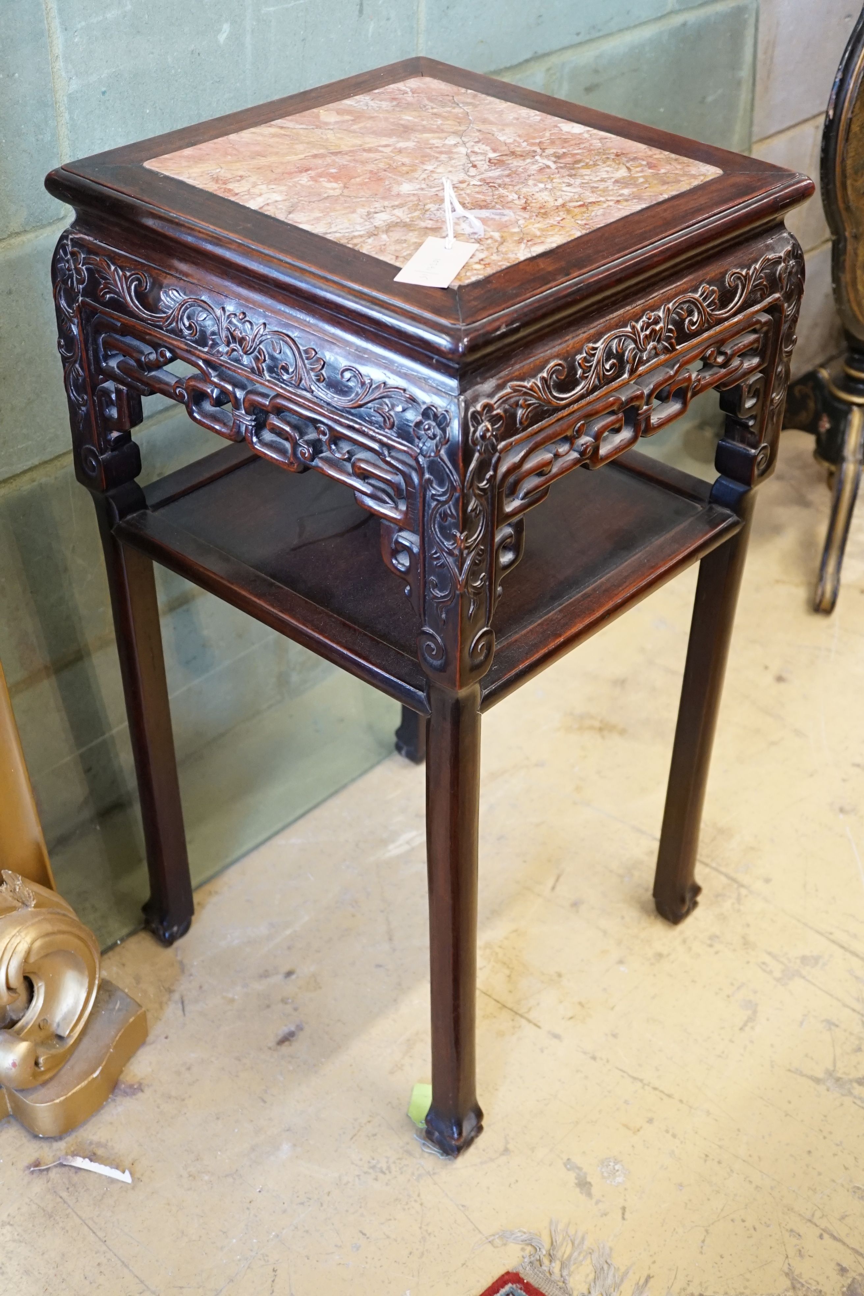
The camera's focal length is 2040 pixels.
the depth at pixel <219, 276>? Pixel <219, 276> appears at a camera distance of 152.2cm.
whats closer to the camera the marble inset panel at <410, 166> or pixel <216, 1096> Comparing the marble inset panel at <410, 166> and pixel <216, 1096>, the smaller distance from the camera belongs to the marble inset panel at <410, 166>.
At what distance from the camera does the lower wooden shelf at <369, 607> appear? The lower wooden shelf at <369, 607> is at a depth of 166.0cm.
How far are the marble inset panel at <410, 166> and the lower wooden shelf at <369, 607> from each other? The distance from the marble inset panel at <410, 166> to the lower wooden shelf at <369, 607> is 35.2cm.
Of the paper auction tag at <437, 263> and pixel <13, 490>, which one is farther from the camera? Comparing how far pixel <13, 490> and the paper auction tag at <437, 263> are from the camera, the farther is pixel <13, 490>.
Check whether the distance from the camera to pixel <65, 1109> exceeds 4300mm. no
